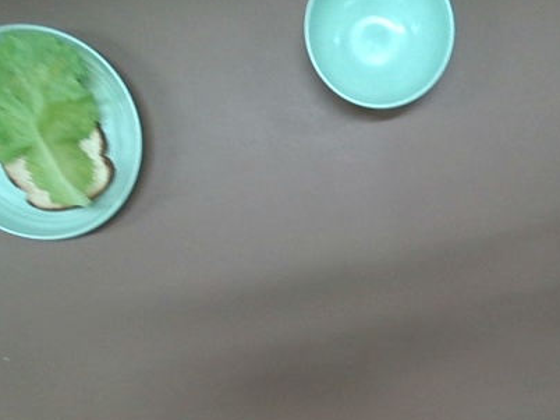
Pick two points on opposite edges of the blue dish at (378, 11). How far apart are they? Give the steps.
True span ≈ 13.5 cm
Edge pixels: (305, 28), (453, 28)
Apparent span = 453 - 305 = 148 px
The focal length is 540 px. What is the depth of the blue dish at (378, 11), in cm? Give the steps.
Distance from the camera = focal length · true span / apparent span = 540 · 13.5 / 148 = 49.3 cm
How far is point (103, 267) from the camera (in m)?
0.569
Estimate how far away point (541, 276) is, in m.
0.589
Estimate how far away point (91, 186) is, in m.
0.529
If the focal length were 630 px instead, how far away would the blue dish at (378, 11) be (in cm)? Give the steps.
Distance from the camera = focal length · true span / apparent span = 630 · 13.5 / 148 = 57.5 cm
